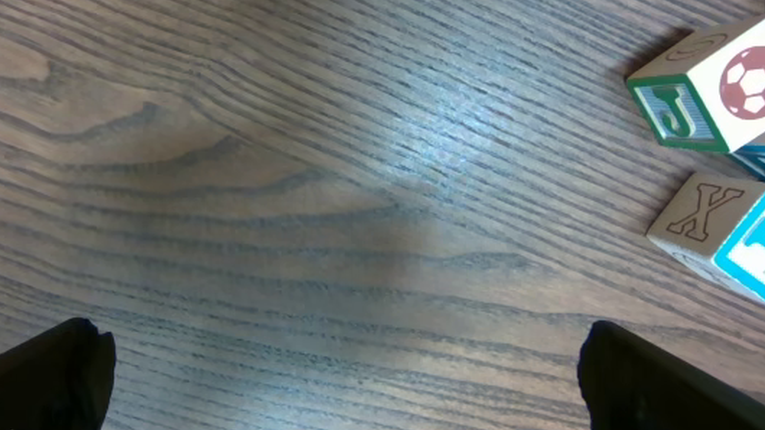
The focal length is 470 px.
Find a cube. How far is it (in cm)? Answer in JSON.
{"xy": [710, 91], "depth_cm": 13.7}
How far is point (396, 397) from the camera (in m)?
0.181
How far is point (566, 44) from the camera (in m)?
0.164
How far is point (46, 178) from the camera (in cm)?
16.8
